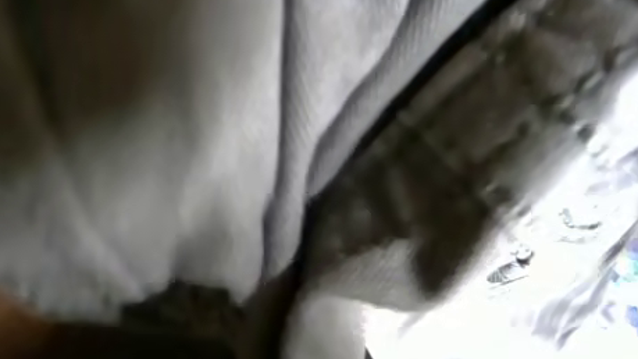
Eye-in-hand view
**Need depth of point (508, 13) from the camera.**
0.103 metres

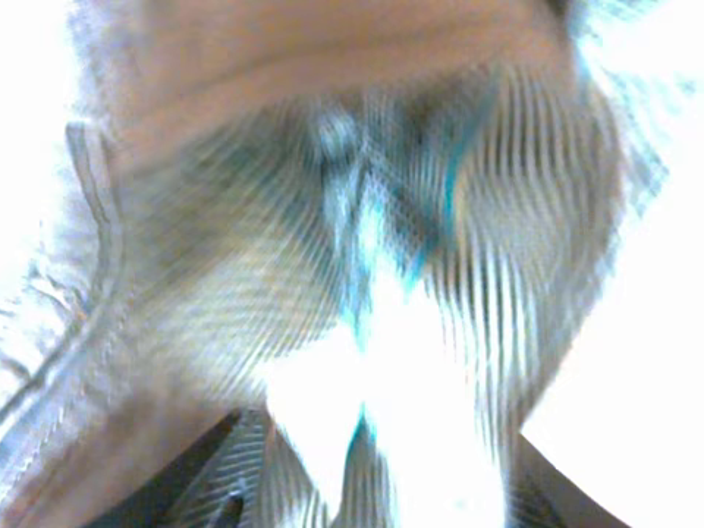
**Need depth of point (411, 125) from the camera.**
0.113 metres

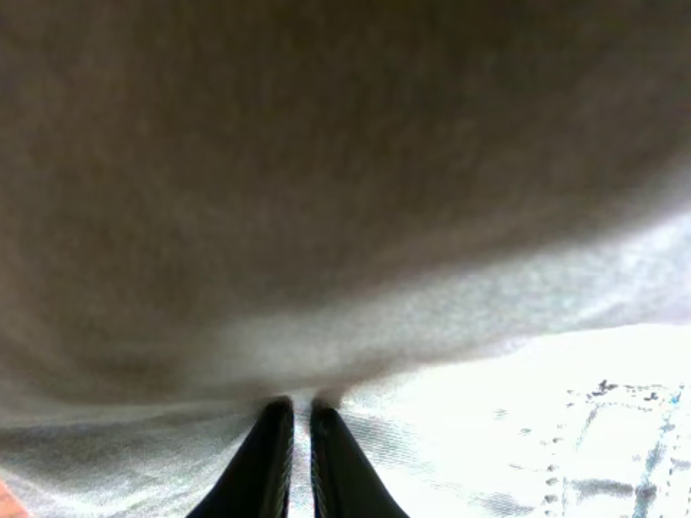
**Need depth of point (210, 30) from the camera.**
0.059 metres

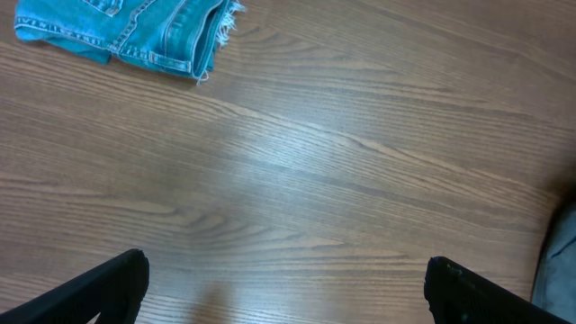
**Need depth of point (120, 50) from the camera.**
0.336 metres

